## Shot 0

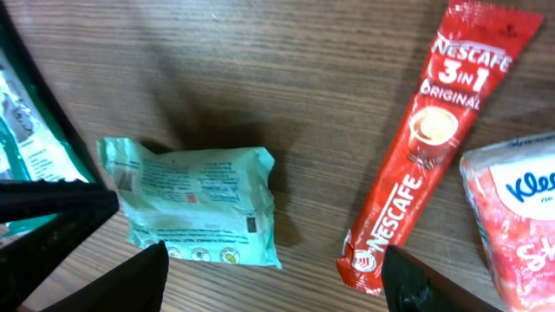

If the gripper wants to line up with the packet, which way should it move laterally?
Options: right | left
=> right
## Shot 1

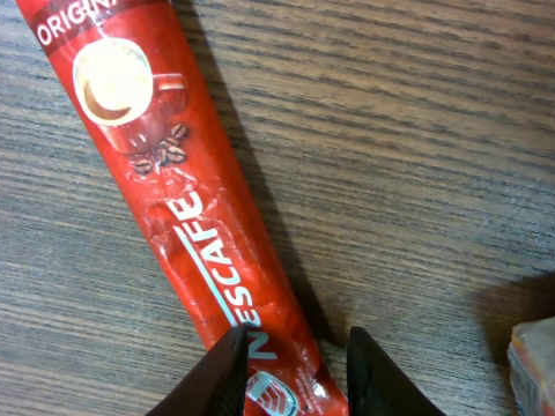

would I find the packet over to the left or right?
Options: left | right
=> left
